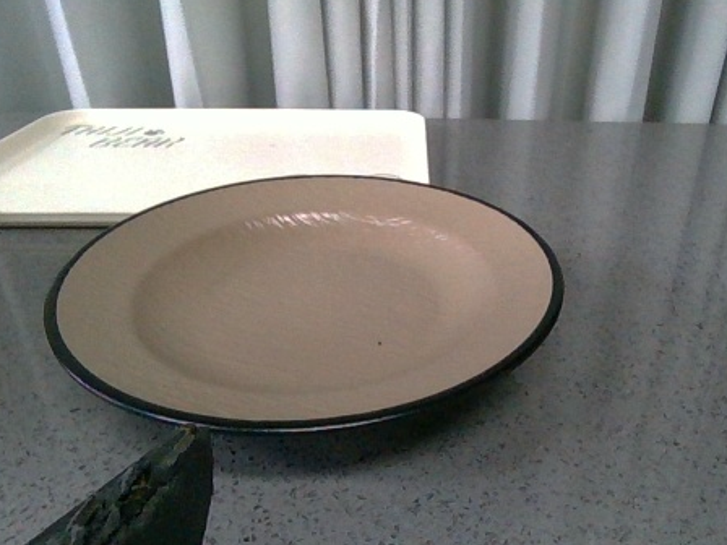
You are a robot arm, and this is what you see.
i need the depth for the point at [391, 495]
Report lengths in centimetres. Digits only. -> 24.0
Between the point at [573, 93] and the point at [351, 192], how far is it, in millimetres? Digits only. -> 439
